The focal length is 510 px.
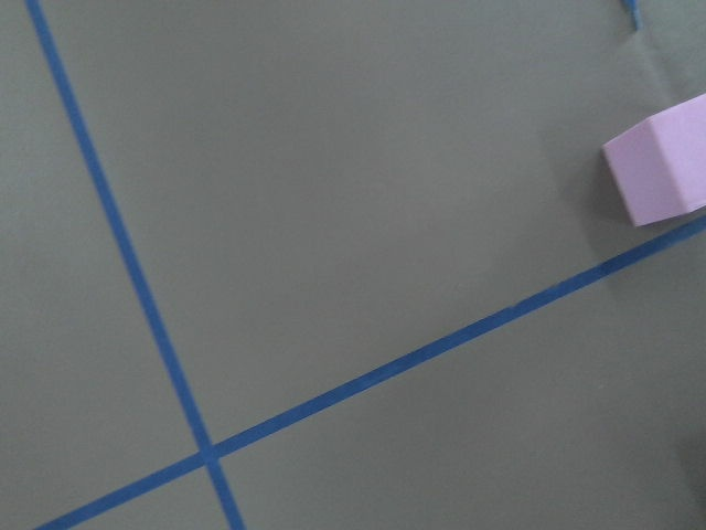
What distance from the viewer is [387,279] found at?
1.207 feet

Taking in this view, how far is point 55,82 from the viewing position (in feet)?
1.26

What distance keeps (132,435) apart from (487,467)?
0.25 metres

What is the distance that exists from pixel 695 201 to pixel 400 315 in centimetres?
20.6

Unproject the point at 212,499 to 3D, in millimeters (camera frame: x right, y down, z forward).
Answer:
(-99, 164, 361)

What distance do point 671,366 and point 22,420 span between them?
46.4cm

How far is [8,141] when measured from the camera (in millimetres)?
381

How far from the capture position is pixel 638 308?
36.1 centimetres

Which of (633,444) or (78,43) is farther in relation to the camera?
(78,43)

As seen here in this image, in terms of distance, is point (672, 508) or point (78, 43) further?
point (78, 43)

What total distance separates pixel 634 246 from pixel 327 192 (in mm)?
223

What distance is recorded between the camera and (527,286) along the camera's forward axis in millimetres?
365

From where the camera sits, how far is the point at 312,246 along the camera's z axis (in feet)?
1.22

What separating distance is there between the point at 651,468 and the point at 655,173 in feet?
0.67

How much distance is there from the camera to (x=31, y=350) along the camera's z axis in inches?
14.59

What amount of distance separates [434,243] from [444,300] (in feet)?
0.14

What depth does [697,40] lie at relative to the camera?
37.2cm

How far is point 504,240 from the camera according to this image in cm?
36.7

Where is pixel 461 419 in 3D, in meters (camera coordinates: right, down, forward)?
(0.076, 0.107, 0.360)

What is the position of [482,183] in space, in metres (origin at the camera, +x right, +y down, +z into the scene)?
(0.094, -0.060, 0.371)
